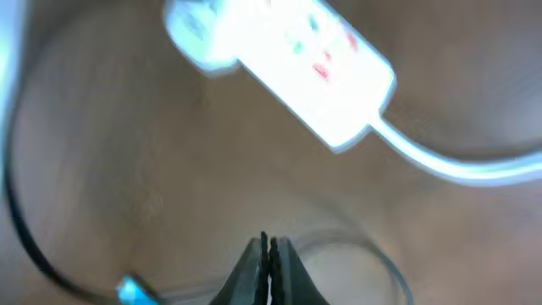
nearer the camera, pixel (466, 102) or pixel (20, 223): Pixel (466, 102)
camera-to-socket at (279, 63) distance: 20.0 centimeters
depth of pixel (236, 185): 28.5 centimeters
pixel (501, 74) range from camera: 17.5 centimeters
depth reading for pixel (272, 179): 26.6 centimeters
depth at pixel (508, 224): 20.4 centimeters
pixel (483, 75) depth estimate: 17.9 centimeters
